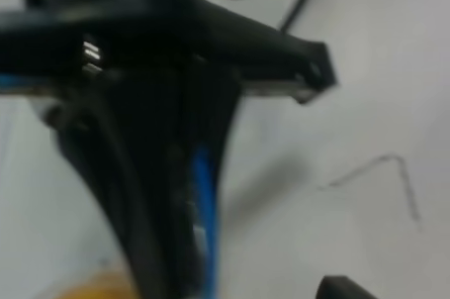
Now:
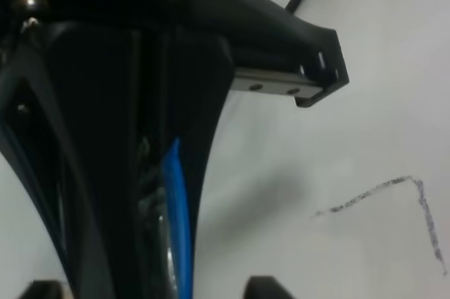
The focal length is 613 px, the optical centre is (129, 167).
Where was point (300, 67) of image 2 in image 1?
[296, 74]
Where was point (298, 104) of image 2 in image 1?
[298, 102]
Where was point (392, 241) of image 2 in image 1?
[380, 208]
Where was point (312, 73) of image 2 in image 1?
[307, 77]
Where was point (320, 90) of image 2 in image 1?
[313, 91]
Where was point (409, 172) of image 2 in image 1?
[391, 149]
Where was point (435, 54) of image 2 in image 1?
[410, 52]
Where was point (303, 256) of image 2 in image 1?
[309, 224]
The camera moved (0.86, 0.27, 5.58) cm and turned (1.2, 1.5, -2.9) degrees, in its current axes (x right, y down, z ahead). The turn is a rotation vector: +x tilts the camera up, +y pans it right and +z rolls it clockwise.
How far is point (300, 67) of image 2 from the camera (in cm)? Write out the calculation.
In image 1: (296, 74)
Lens distortion: small
Without the rotation = (296, 74) rotated by (-1.2, -1.5, 2.9) degrees = (283, 96)
Shift in y = 96 − 67 = 29 px
Pixels from centre = 96 − 167 = -71 px
Depth = (focal length × move down − pixels from centre × move ahead) ÷ shift = (613 × 0.27 − (-71) × 5.58) ÷ 29 = (165.51 − (-396.18)) ÷ 29 = 561.69 ÷ 29 = 19.4 cm
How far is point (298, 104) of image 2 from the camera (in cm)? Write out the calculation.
In image 1: (298, 102)
Lens distortion: small
Without the rotation = (298, 102) rotated by (-1.2, -1.5, 2.9) degrees = (283, 123)
Shift in y = 123 − 104 = 19 px
Pixels from centre = 123 − 167 = -44 px
Depth = (focal length × move down − pixels from centre × move ahead) ÷ shift = (613 × 0.27 − (-44) × 5.58) ÷ 19 = (165.51 − (-245.52)) ÷ 19 = 411.03 ÷ 19 = 21.6 cm
